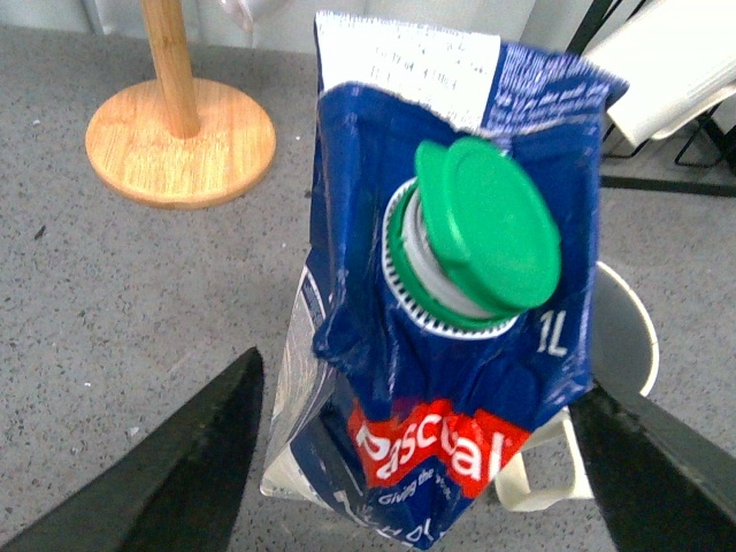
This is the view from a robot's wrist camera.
camera range gap pixel <649, 303> over pixel <390, 443>:
25.9 cm
Euclidean distance pixel <560, 215> to pixel <390, 443>:
4.9 cm
distance between pixel <183, 73> and pixel <649, 303>:
36.2 cm
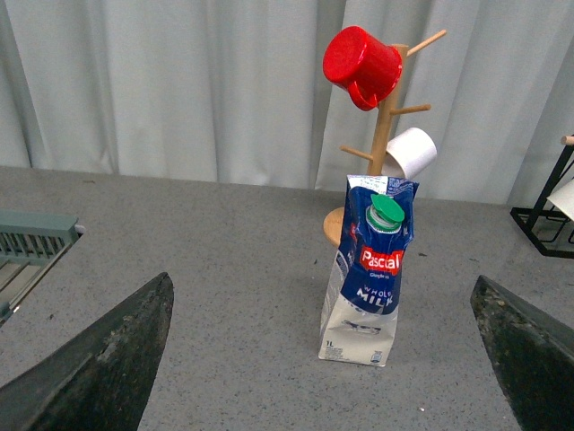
camera range gap pixel <437, 184> over pixel <430, 275>:
18.2 cm
Euclidean distance pixel <430, 275> to pixel <437, 184>:
25.3 cm
distance between pixel <384, 277> and pixel <205, 69>:
49.1 cm
